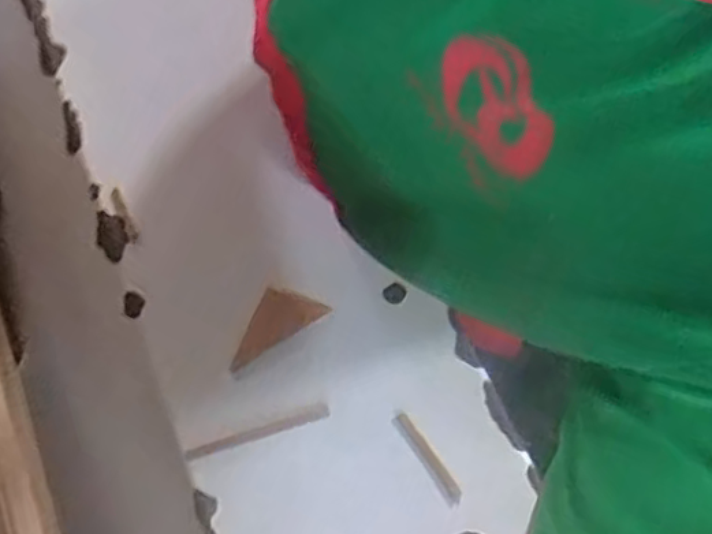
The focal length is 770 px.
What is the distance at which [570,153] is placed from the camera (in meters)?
0.241

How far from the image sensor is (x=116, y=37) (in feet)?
2.014

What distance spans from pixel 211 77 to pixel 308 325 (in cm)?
21.6

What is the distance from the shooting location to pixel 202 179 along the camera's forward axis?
56.6 cm

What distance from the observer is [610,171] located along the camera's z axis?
0.745 ft

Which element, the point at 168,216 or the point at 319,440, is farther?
the point at 168,216

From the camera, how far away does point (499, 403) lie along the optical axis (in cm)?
49.3

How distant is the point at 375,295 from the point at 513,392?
111mm

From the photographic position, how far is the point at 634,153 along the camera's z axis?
21.8 centimetres

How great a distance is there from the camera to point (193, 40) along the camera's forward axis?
605 mm

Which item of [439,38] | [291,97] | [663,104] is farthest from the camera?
[291,97]

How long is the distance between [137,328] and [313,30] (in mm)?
269

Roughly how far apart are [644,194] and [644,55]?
0.039 meters

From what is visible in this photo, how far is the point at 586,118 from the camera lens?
0.229 meters

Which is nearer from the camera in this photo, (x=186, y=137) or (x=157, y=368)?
(x=157, y=368)

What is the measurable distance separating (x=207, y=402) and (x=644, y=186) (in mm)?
353

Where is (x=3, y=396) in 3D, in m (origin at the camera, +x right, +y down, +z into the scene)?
(-0.256, 0.094, 0.560)

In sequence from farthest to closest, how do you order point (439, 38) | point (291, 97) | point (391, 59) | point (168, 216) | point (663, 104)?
point (168, 216), point (291, 97), point (391, 59), point (439, 38), point (663, 104)

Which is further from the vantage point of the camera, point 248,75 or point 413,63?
point 248,75

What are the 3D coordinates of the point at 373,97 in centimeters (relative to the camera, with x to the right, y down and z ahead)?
(0.8, -7.4, 33.6)

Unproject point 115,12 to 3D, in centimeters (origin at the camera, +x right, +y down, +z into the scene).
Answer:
(-19.3, -20.4, 62.2)

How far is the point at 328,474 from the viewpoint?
481mm

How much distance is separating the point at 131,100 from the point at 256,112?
100 millimetres
